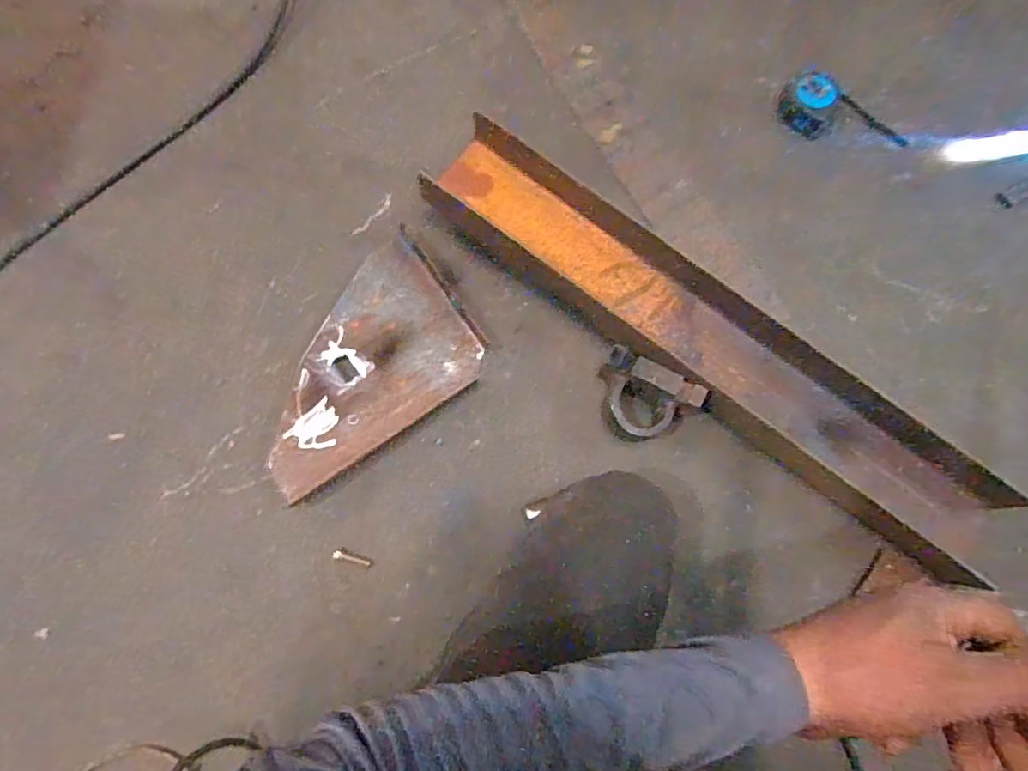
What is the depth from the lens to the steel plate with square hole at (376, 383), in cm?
74.3
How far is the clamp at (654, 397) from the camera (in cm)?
70.1
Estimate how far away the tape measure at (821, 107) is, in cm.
83.6
